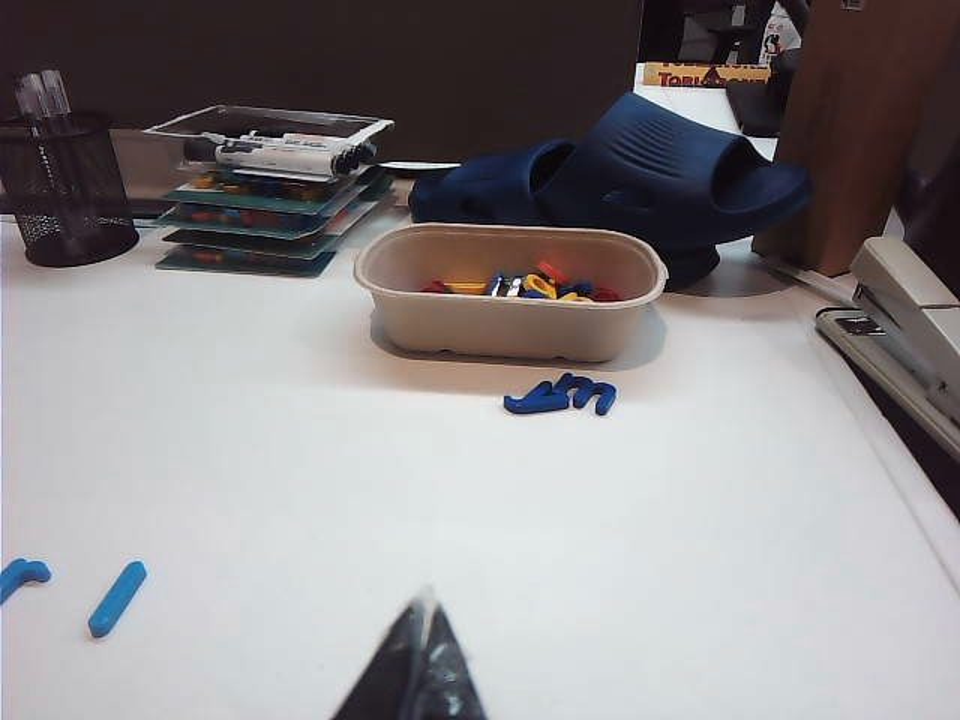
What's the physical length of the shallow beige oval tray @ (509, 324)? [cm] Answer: 17 cm
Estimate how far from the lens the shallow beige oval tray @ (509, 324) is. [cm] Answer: 40 cm
